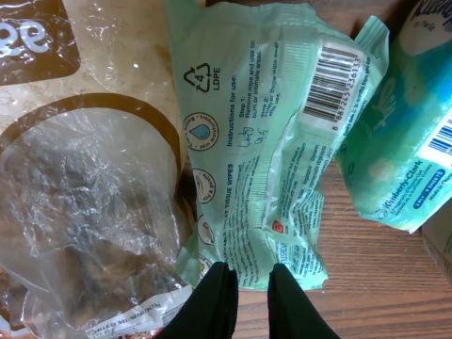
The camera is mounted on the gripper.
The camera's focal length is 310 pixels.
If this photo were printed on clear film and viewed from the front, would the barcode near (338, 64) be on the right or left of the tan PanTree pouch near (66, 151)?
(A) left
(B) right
B
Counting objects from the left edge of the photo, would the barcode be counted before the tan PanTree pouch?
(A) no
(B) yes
A
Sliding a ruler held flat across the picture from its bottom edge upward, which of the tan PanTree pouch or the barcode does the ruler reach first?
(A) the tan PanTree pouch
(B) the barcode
A
